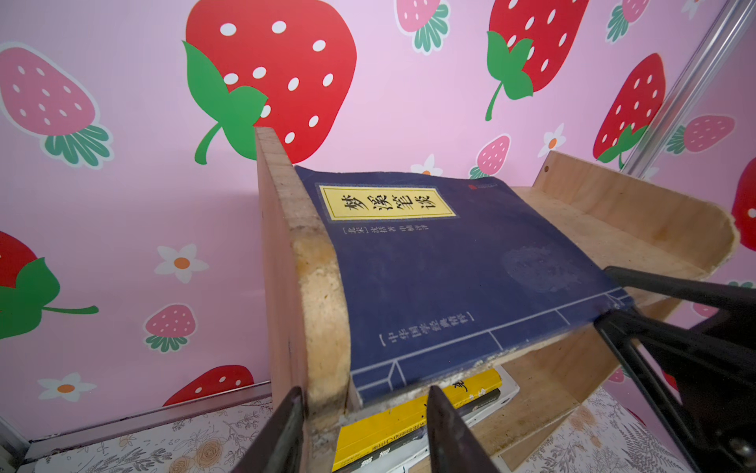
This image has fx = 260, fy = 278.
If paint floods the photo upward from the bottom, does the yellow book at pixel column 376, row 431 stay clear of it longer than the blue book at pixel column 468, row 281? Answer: no
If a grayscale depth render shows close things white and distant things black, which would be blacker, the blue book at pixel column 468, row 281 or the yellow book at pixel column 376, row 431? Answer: the yellow book
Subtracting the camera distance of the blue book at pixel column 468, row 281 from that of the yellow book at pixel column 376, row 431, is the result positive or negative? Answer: positive
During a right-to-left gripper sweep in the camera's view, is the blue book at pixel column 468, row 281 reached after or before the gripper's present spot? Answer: before
